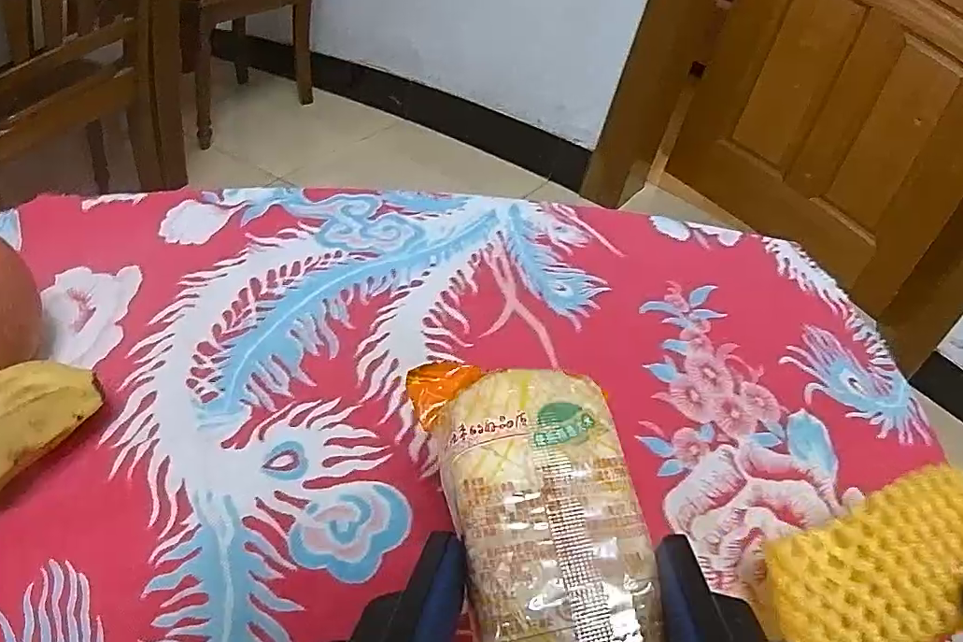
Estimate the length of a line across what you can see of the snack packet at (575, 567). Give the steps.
True size ≈ 3.8 cm
Edges: (470, 586), (653, 553)
Size in pixels = √((653 − 470)² + (586 − 553)²) = 186 px
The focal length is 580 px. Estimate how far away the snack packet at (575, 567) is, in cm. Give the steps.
Distance = focal length × true size ÷ size in pixels = 580 × 3.8 ÷ 186 = 11.8 cm
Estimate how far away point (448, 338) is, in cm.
21.9
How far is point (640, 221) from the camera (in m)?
0.319
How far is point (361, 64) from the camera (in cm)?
141.8
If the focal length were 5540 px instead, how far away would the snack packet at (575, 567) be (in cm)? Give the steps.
Distance = focal length × true size ÷ size in pixels = 5540 × 3.8 ÷ 186 = 113.2 cm
